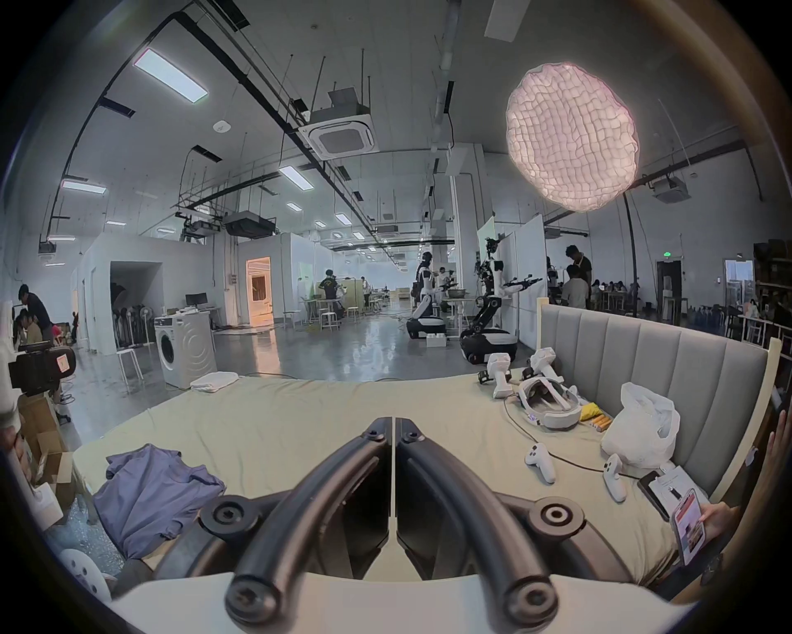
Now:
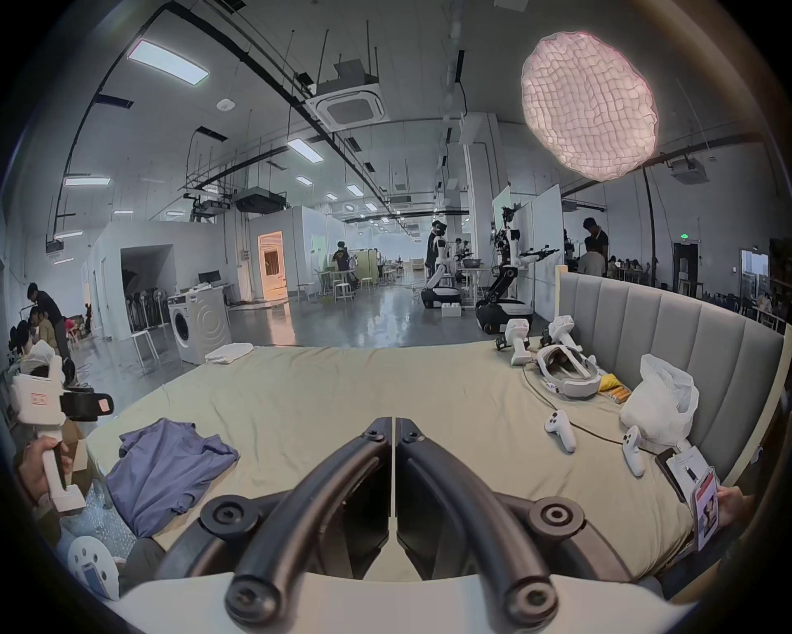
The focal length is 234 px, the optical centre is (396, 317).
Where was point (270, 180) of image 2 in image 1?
[261, 205]
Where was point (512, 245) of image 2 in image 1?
[496, 276]
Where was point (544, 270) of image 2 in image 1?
[528, 299]
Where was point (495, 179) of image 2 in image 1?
[480, 210]
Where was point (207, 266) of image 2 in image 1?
[194, 287]
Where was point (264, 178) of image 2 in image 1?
[255, 203]
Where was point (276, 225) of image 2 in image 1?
[264, 251]
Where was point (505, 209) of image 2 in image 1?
[489, 241]
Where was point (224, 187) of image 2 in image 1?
[215, 209]
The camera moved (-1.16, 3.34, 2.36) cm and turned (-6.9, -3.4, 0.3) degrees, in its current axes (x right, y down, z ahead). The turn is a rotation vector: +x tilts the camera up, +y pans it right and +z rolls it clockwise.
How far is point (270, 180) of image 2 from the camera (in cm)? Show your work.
Same point in image 1: (261, 205)
Lens distortion: too large to triangulate
Estimated depth ≈ 598.7 cm
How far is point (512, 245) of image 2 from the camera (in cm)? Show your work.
Same point in image 1: (496, 276)
Lens distortion: too large to triangulate
Estimated depth ≈ 234.5 cm
